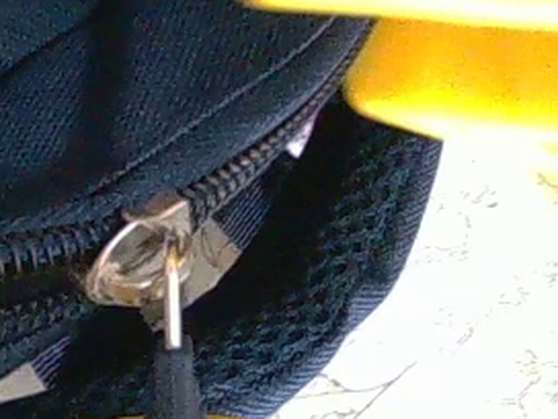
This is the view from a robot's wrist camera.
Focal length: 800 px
What's the front-to-back distance from point x=542, y=46 to point x=472, y=218, relative to the camera? Roughly 4.4 inches.
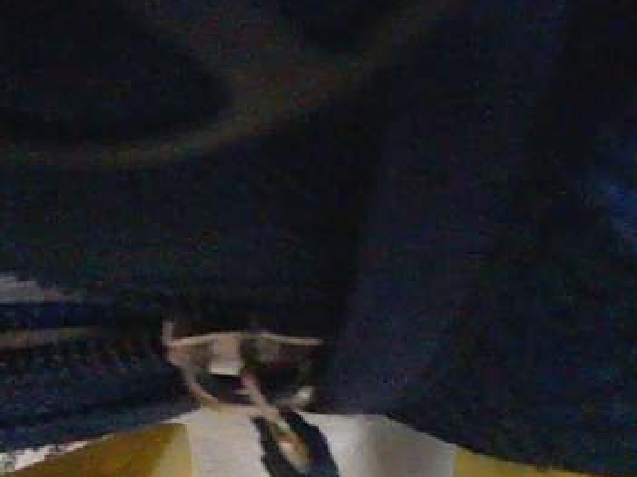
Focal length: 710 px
What's the front-to-back distance from point x=80, y=374 to point x=322, y=419, relative to the camera? Roughly 1.5 inches.
